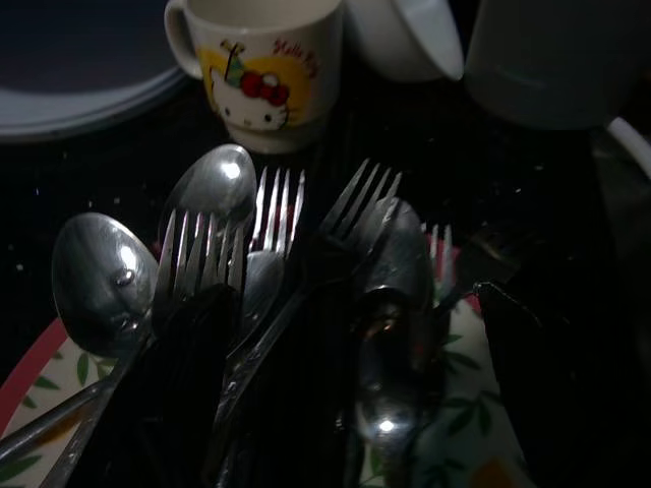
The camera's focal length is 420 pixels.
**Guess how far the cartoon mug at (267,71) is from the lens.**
8.1 inches

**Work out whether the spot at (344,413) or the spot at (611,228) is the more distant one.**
the spot at (611,228)

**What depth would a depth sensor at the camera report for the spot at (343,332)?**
5.6 inches

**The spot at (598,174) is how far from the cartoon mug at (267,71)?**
7.9 inches

